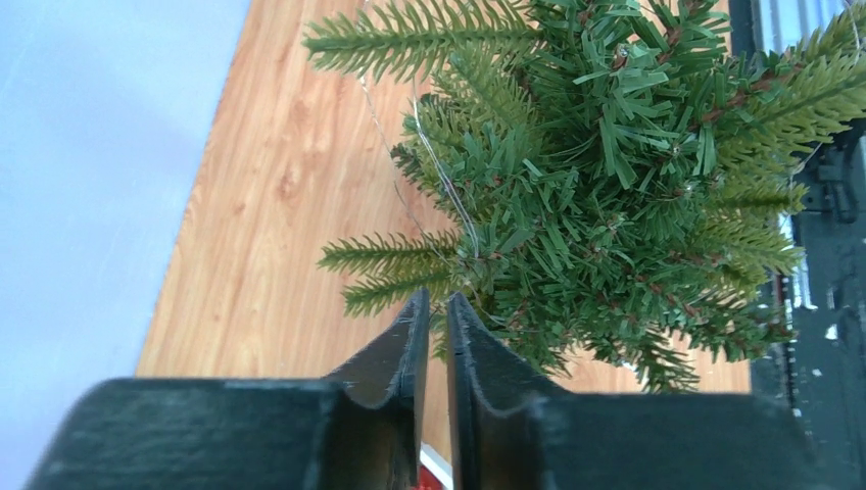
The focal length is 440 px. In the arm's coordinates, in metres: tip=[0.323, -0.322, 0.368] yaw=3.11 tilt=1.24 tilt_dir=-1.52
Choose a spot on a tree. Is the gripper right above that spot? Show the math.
Tree: pixel (599, 145)
Where the gripper would land: (513, 372)
Error right in the image: about 0.057 m
Error up in the image: about 0.047 m
Image right, in the arm's axes = (cos(yaw), sin(yaw)) = (cos(3.11), sin(3.11)) = (-1.000, 0.032)
Image up, in the arm's axes = (-sin(yaw), cos(yaw)) = (-0.032, -1.000)
Move = error right * image right + error up * image up = 0.057 * (-1.000, 0.032) + 0.047 * (-0.032, -1.000) = (-0.059, -0.045) m
New position = tip + move = (0.323, -0.322) + (-0.059, -0.045) = (0.264, -0.367) m
Distance to move = sqrt((-0.059)^2 + (-0.045)^2) = 0.074 m
Lined up (within 0.02 m)? 0.074 >= 0.02, so no
